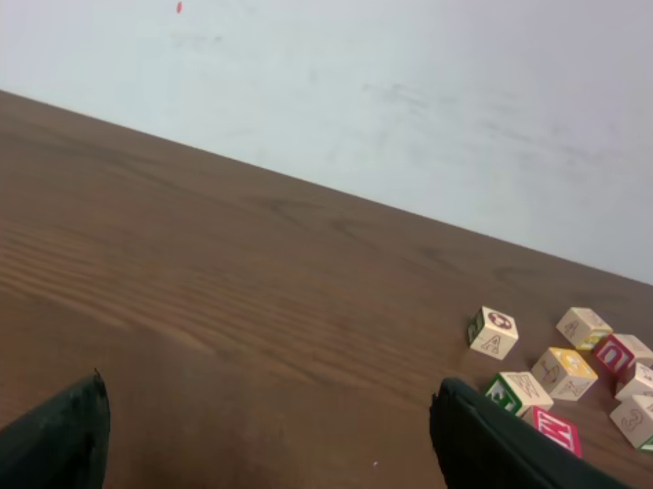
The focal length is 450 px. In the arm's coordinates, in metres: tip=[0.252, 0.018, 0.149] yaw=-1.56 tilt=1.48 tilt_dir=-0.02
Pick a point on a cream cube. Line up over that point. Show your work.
Cream cube: pixel (564, 373)
Spot straight below the gripper: below the picture
Offset right in the picture ≈ 0.281 m
Offset up in the picture ≈ 0.185 m
Picture right, in the arm's axes = (cos(yaw), sin(yaw)) = (cos(-1.56), sin(-1.56)) = (0.011, -1.000)
Picture up, in the arm's axes = (-sin(yaw), cos(yaw)) = (1.000, 0.011)
Move = offset right * picture right + offset up * picture up = 0.281 * (0.011, -1.000) + 0.185 * (1.000, 0.011) = (0.188, -0.279) m
Goal = tip + move = (0.252, 0.018) + (0.188, -0.279) = (0.440, -0.261) m
Length of the move = sqrt(0.188^2 + (-0.279)^2) = 0.336 m
Lined up already (within 0.02 m)? 0.336 >= 0.02, so no
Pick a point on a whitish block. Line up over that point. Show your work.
Whitish block: pixel (646, 420)
Spot straight below the gripper: below the picture
Offset right in the picture ≈ 0.336 m
Offset up in the picture ≈ 0.153 m
Picture right, in the arm's axes = (cos(yaw), sin(yaw)) = (cos(-1.56), sin(-1.56)) = (0.011, -1.000)
Picture up, in the arm's axes = (-sin(yaw), cos(yaw)) = (1.000, 0.011)
Move = offset right * picture right + offset up * picture up = 0.336 * (0.011, -1.000) + 0.153 * (1.000, 0.011) = (0.157, -0.334) m
Goal = tip + move = (0.252, 0.018) + (0.157, -0.334) = (0.409, -0.316) m
Length of the move = sqrt(0.157^2 + (-0.334)^2) = 0.369 m
Lined up already (within 0.02 m)? 0.369 >= 0.02, so no
